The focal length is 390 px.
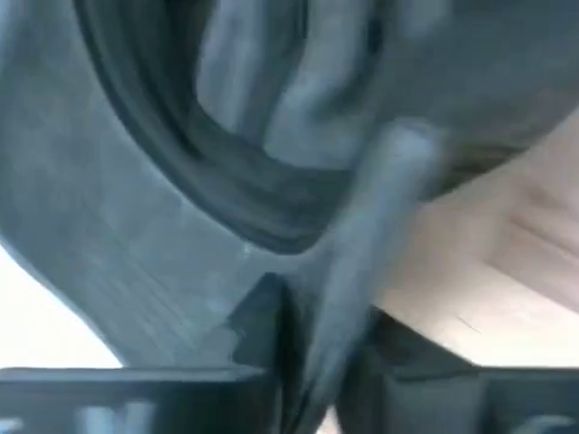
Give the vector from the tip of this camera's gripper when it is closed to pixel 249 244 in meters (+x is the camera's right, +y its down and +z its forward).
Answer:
(-0.015, -0.011, 0.007)

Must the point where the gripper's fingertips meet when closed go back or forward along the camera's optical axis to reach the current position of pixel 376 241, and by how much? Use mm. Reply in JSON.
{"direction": "back", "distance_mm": 28}

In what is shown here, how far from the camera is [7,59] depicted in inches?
4.99

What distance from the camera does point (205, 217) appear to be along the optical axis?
12.5 cm

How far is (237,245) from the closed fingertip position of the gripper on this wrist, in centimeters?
2.3

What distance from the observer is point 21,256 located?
15.2 cm

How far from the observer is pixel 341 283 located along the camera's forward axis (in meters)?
0.08

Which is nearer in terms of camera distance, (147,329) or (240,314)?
(240,314)

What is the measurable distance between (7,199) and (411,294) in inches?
5.94

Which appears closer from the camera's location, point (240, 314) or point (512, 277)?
point (240, 314)

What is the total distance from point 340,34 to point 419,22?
1.9cm

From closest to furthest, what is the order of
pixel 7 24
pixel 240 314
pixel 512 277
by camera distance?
pixel 240 314, pixel 512 277, pixel 7 24

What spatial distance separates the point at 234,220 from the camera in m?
0.12

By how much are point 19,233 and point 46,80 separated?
0.06 metres

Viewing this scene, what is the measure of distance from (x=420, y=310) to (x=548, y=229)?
0.04m

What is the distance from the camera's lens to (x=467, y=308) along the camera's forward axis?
0.335 ft

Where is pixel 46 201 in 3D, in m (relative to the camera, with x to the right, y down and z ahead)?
(-0.094, -0.006, 0.145)

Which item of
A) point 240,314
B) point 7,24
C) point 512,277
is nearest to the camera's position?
point 240,314

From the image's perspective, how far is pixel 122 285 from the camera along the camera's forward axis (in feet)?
0.47

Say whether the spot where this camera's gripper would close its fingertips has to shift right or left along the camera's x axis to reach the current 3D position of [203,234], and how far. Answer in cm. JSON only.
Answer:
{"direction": "left", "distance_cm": 3.1}

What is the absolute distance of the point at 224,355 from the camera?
61 mm

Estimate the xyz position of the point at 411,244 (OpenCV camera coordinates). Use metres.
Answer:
(0.033, 0.007, 0.110)

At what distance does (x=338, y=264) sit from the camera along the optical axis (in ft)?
0.28

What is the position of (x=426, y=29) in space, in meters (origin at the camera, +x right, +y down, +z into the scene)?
(0.033, -0.045, 0.097)

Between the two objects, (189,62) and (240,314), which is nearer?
(240,314)

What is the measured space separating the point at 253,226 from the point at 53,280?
9.6 cm

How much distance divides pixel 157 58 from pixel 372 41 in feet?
0.23
